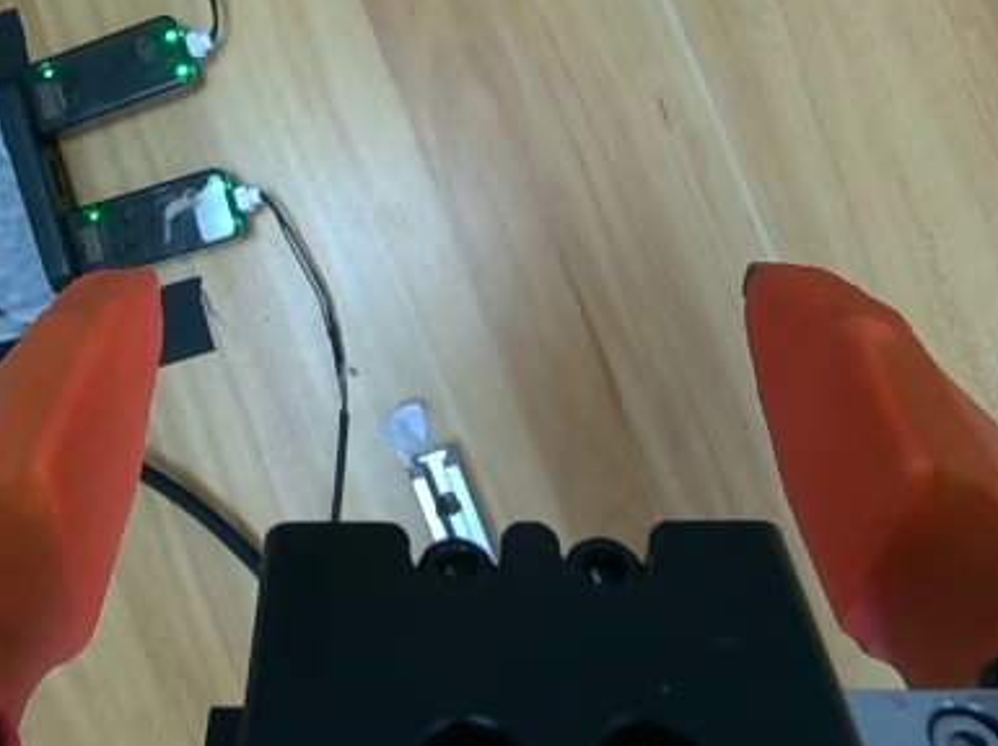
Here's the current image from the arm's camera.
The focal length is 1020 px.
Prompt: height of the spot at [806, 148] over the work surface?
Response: ~0 mm

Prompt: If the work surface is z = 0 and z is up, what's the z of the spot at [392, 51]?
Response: ~0 mm

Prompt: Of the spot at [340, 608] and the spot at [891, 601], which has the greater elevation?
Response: the spot at [340, 608]

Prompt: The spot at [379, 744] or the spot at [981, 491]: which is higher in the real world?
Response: the spot at [379, 744]

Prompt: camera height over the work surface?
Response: ~324 mm

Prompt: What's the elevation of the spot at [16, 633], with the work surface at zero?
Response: ~230 mm

